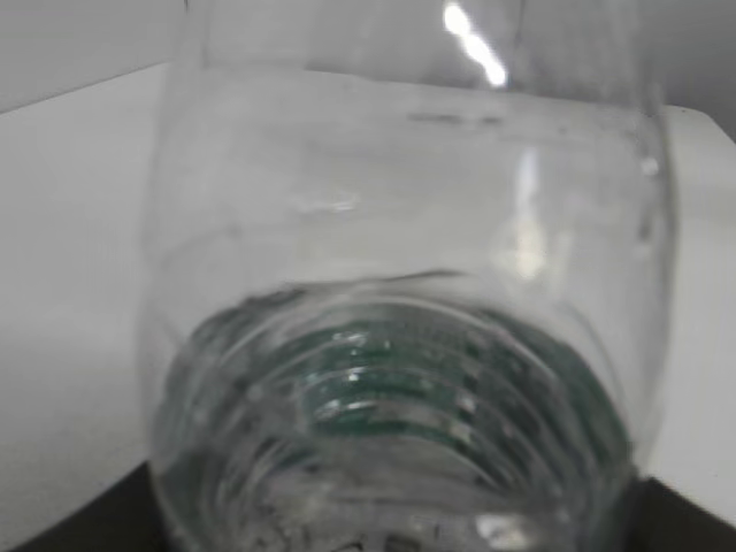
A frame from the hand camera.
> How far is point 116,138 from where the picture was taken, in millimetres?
427 millimetres
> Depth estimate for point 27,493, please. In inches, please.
6.4 inches
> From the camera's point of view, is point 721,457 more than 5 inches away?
Yes
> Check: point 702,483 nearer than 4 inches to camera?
No
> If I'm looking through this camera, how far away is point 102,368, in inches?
8.3 inches
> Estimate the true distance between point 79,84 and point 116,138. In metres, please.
0.172 metres
